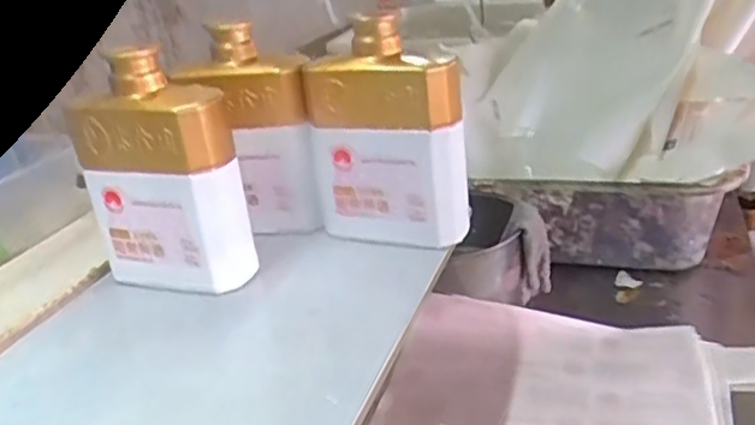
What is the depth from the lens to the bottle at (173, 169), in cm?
49.0
